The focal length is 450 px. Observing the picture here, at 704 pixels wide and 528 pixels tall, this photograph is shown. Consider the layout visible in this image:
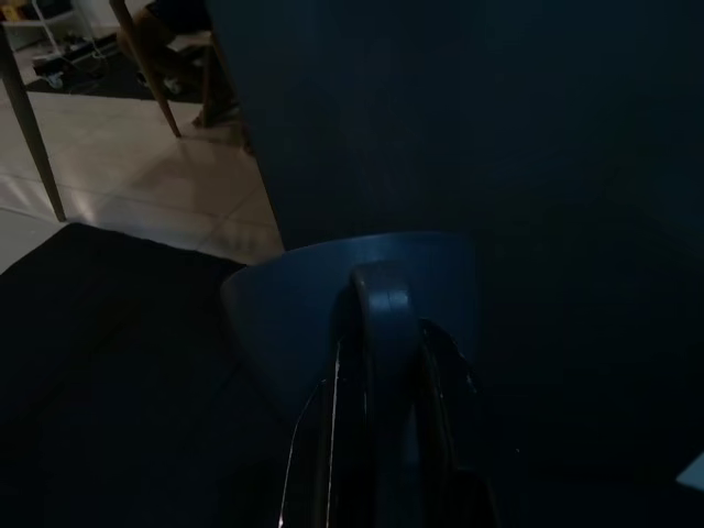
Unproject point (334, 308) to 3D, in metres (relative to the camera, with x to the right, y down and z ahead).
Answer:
(-0.004, 0.013, 0.107)

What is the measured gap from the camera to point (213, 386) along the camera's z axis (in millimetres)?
884

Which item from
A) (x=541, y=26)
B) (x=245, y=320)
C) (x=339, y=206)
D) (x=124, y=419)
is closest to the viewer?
(x=245, y=320)

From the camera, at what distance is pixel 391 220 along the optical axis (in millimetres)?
370

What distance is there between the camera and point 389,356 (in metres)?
0.091

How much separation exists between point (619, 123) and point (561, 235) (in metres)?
0.093

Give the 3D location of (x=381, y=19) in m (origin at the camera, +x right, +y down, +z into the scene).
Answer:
(0.018, -0.145, 0.272)

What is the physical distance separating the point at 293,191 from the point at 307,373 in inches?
10.82

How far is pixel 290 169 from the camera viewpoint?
0.359m

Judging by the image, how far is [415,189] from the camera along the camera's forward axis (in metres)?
0.346

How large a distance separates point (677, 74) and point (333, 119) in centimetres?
21.2

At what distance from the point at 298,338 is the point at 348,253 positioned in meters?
0.025

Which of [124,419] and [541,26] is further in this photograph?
[124,419]

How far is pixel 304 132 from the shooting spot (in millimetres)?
333

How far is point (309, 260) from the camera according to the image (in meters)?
0.109

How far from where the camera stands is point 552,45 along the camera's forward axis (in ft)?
0.859

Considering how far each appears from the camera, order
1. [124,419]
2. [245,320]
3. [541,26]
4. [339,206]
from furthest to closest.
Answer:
[124,419], [339,206], [541,26], [245,320]

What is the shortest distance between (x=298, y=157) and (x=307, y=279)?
256 millimetres

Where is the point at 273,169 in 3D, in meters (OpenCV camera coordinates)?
(-0.064, -0.070, 0.362)

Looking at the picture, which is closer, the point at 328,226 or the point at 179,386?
the point at 328,226

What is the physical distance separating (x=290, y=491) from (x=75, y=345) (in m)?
1.139

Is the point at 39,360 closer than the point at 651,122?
No

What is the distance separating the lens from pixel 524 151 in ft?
1.007
